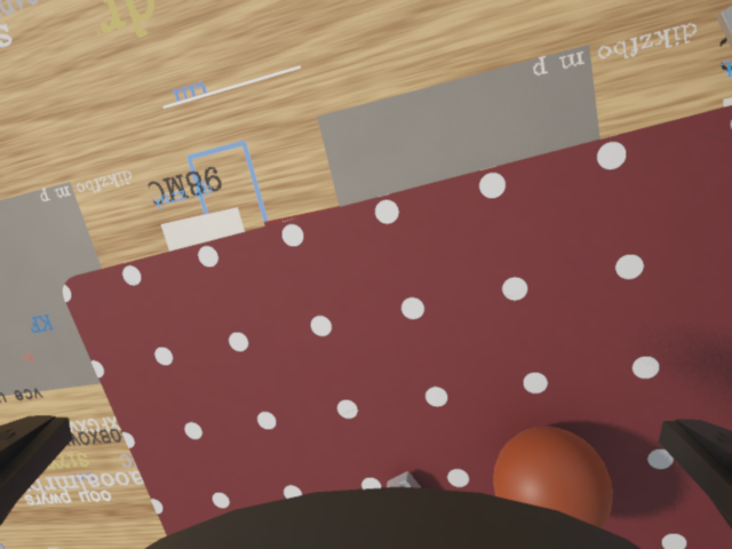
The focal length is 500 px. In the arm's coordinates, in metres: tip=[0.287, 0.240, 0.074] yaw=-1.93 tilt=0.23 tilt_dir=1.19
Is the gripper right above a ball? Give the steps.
Ball: pixel (555, 474)
Going straight down, the gripper lands at: (431, 258)
Gap right in the image ≈ 0.051 m
Gap up in the image ≈ -0.064 m
Image right, in the arm's axes = (cos(yaw), sin(yaw)) = (cos(-1.93), sin(-1.93)) = (-0.352, -0.936)
Image up, in the arm's axes = (-sin(yaw), cos(yaw)) = (0.936, -0.352)
Move = gap right × image right + gap up × image up = 0.051 × (-0.352, -0.936) + (-0.064) × (0.936, -0.352) = (-0.078, -0.025) m
Target = tip + move = (0.287, 0.240) + (-0.078, -0.025) = (0.209, 0.215) m
Distance to move = √((-0.078)² + (-0.025)²) = 0.082 m
Lined up (within 0.02 m)? 0.082 ≥ 0.02, so no
